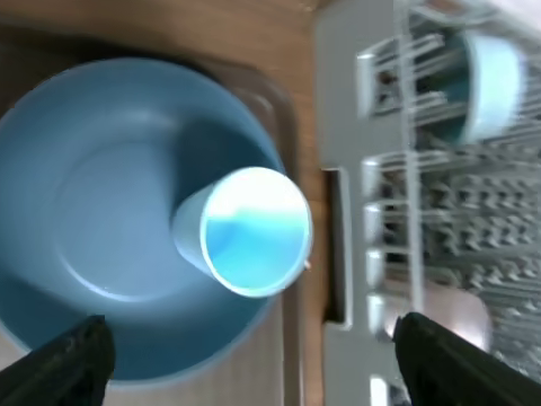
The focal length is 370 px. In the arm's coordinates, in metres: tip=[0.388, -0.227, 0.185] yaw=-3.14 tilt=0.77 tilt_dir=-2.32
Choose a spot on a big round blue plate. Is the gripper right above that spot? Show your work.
Big round blue plate: pixel (59, 227)
Going straight down, the gripper lands at: (98, 267)
Error right in the picture ≈ -0.026 m
Error up in the picture ≈ 0.027 m
Picture right, in the arm's axes = (cos(yaw), sin(yaw)) = (cos(-3.14), sin(-3.14)) = (-1.000, -0.002)
Picture up, in the arm's axes = (-sin(yaw), cos(yaw)) = (0.002, -1.000)
Move = error right * picture right + error up * picture up = -0.026 * (-1.000, -0.002) + 0.027 * (0.002, -1.000) = (0.026, -0.027) m
New position = tip + move = (0.388, -0.227) + (0.026, -0.027) = (0.414, -0.254) m
Distance to move = sqrt(0.026^2 + (-0.027)^2) = 0.037 m
Lined up (within 0.02 m)? 0.037 >= 0.02, so no
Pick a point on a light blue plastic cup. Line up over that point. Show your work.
Light blue plastic cup: pixel (251, 230)
Going straight down, the gripper lands at: (98, 267)
Error right in the picture ≈ 0.096 m
Error up in the picture ≈ 0.027 m
Picture right, in the arm's axes = (cos(yaw), sin(yaw)) = (cos(-3.14), sin(-3.14)) = (-1.000, -0.002)
Picture up, in the arm's axes = (-sin(yaw), cos(yaw)) = (0.002, -1.000)
Move = error right * picture right + error up * picture up = 0.096 * (-1.000, -0.002) + 0.027 * (0.002, -1.000) = (-0.096, -0.027) m
New position = tip + move = (0.388, -0.227) + (-0.096, -0.027) = (0.292, -0.254) m
Distance to move = sqrt((-0.096)^2 + (-0.027)^2) = 0.100 m
Lined up to begin with (within 0.02 m)? 0.100 >= 0.02, so no
